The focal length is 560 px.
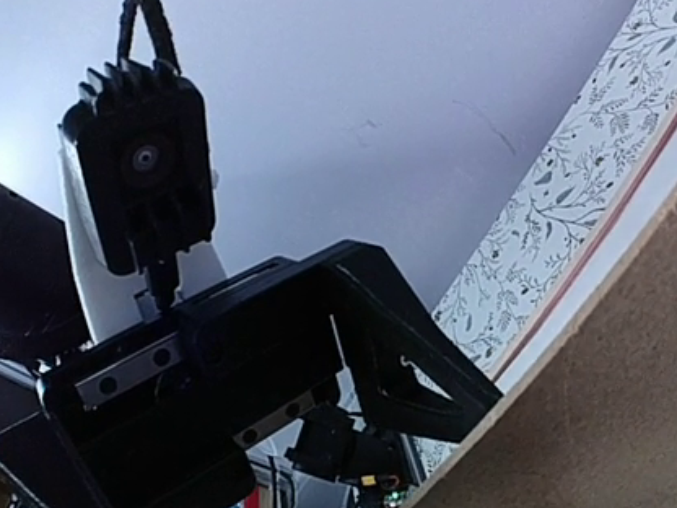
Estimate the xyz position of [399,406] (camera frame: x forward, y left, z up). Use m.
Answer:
(0.183, -0.021, -0.051)

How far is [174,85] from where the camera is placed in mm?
129

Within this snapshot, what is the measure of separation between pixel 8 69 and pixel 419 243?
631 millimetres

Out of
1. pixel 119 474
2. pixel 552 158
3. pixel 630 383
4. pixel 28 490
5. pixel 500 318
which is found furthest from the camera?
pixel 552 158

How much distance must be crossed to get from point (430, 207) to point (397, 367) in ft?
1.979

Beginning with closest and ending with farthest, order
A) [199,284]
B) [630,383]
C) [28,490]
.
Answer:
[630,383]
[28,490]
[199,284]

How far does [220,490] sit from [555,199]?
0.553m

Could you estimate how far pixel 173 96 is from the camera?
13.0 cm

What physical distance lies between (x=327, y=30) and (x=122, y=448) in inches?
24.52

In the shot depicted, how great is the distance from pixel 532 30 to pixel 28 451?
762 millimetres

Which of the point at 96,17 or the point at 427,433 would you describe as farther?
the point at 96,17

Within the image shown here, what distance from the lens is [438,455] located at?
1.914 ft

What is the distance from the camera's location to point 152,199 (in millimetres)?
141

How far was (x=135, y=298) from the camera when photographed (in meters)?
0.175

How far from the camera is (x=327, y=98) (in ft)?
2.324

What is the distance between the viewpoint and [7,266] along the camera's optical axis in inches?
7.55

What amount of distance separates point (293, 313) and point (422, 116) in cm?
59.6

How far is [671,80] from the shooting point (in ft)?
1.662

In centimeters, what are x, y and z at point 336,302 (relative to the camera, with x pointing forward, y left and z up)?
(18.7, 0.1, -1.6)

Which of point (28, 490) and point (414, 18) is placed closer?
point (28, 490)

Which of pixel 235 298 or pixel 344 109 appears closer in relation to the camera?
pixel 235 298

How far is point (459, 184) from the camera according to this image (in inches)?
30.20

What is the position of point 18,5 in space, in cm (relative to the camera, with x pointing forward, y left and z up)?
(60.9, 42.5, 33.9)
